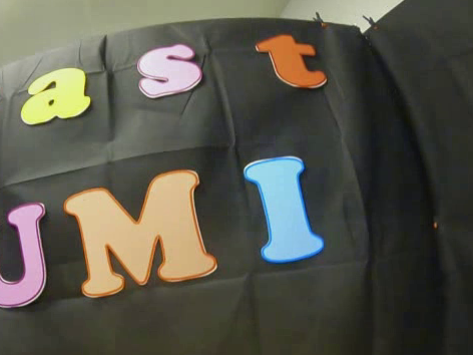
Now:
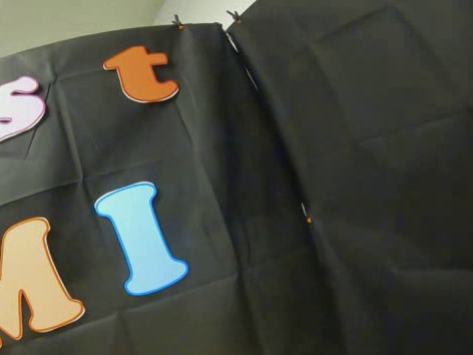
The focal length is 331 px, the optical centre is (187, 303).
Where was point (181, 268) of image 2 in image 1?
[317, 243]
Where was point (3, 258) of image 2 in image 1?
[147, 202]
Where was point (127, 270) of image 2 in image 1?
[266, 235]
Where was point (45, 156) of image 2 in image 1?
[200, 117]
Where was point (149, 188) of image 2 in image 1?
[298, 163]
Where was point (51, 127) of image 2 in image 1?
[207, 93]
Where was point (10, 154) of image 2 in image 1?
[165, 110]
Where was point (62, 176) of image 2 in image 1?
[215, 138]
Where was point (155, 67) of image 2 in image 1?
[304, 56]
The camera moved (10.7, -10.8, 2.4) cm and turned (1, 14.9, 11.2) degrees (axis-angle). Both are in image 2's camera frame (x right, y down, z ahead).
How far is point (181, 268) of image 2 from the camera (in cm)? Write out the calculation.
In image 1: (317, 243)
Lens distortion: too large to triangulate
Estimated depth ≈ 91.2 cm
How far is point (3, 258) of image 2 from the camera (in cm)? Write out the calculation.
In image 1: (147, 202)
Lens distortion: too large to triangulate
Estimated depth ≈ 79.0 cm
